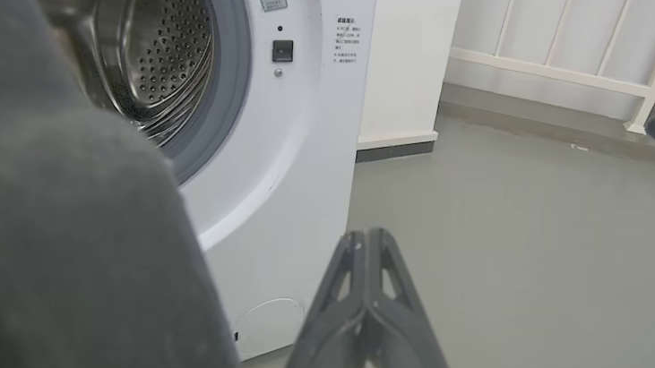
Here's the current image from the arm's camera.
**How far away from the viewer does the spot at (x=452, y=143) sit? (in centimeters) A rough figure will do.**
Depth: 154 cm.

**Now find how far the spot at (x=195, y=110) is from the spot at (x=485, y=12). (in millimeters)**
1582 mm

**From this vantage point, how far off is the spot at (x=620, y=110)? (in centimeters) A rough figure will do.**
That's 168 cm.

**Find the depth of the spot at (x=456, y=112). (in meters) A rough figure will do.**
1.78 m, roughly.

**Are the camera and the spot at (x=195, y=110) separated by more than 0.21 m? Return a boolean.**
True

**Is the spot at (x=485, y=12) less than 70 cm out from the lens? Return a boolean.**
False

